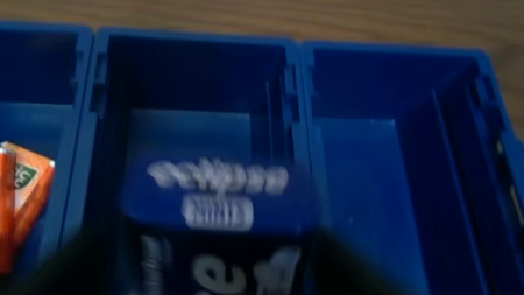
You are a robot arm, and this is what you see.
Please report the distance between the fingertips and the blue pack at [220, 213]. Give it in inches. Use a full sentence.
The straight-line distance between the gripper tips and the blue pack at [220, 213] is 1.1 in.
